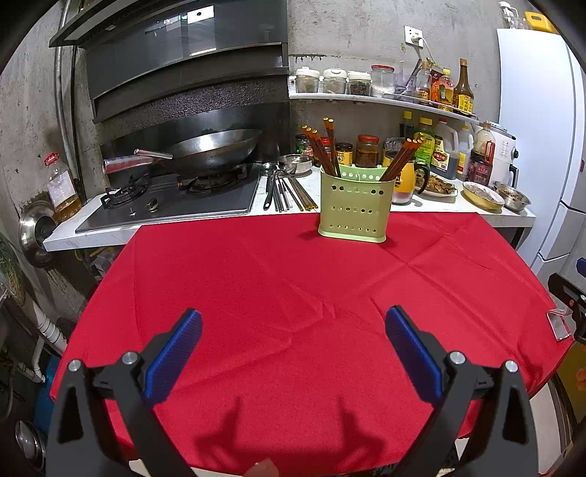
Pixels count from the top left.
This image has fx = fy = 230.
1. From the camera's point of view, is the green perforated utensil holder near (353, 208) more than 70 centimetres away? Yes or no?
No
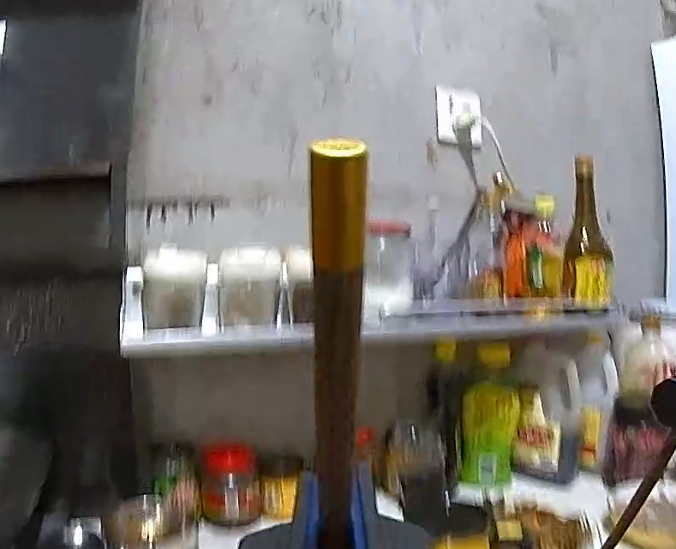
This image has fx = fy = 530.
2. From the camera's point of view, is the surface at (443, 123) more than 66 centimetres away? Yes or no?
Yes
